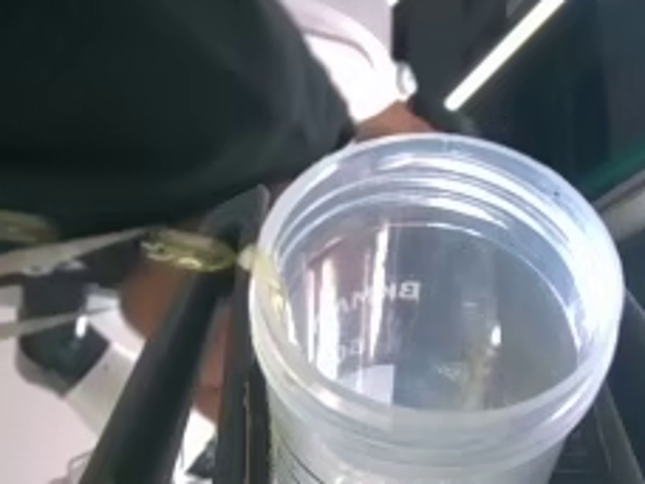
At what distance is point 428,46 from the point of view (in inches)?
210.54

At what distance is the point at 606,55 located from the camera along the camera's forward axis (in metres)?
3.97

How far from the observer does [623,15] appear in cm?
391.1

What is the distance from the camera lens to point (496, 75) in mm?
4826

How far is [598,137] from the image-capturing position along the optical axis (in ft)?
13.81

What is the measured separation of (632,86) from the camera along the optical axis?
383.2cm

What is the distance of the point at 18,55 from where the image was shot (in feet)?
1.77

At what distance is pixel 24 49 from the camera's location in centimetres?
54.0
